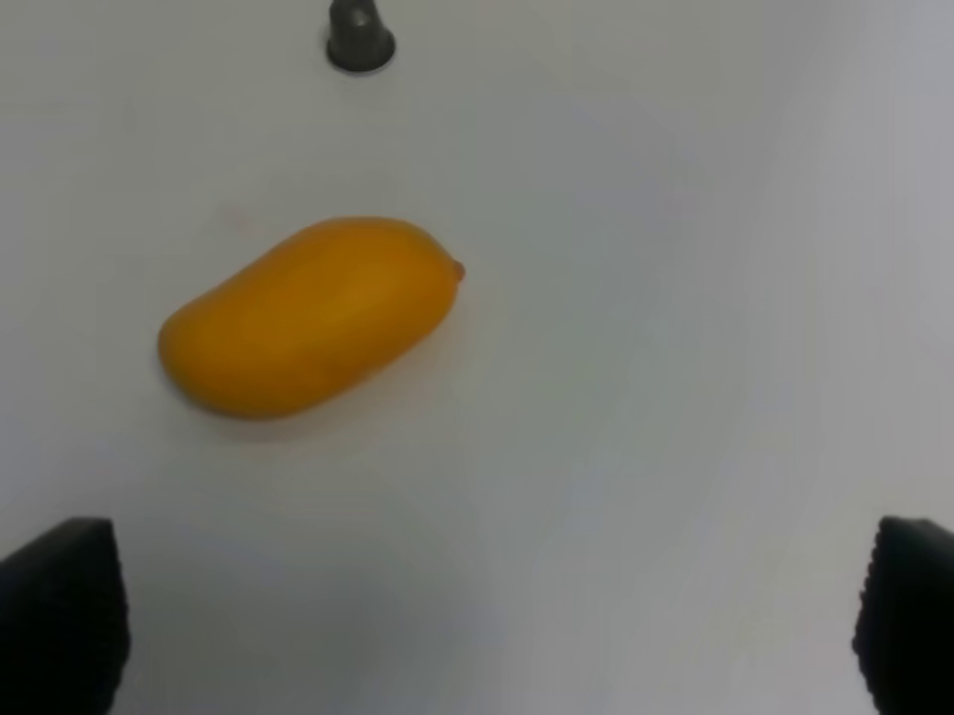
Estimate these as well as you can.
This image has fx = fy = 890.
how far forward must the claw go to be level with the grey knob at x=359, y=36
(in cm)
37.4
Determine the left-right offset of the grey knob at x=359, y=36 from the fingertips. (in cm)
5.9 to the left
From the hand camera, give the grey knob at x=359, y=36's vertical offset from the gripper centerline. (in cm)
5.3 up
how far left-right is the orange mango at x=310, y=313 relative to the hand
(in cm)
6.6 to the left
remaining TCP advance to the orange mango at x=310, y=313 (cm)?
22.3
